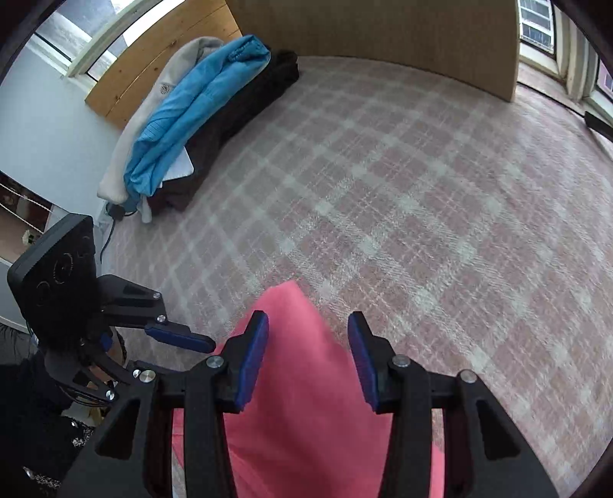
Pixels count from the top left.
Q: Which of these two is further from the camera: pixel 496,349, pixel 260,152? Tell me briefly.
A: For pixel 496,349 versus pixel 260,152, the deeper object is pixel 260,152.
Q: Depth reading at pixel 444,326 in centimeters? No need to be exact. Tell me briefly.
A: From the lens, pixel 444,326 is about 11 cm away.
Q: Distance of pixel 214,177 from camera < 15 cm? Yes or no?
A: no
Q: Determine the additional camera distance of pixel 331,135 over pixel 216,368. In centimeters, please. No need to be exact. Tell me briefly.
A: The range offset of pixel 331,135 beyond pixel 216,368 is 13 cm.
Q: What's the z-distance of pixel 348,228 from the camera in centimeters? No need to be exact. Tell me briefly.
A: Pixel 348,228 is at a depth of 16 cm.
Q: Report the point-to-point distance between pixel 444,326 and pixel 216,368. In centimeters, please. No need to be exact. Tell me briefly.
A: Pixel 444,326 and pixel 216,368 are 11 cm apart.
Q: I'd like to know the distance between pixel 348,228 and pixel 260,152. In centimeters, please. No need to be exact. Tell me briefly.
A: A string stretched from pixel 348,228 to pixel 260,152 would measure 15 cm.
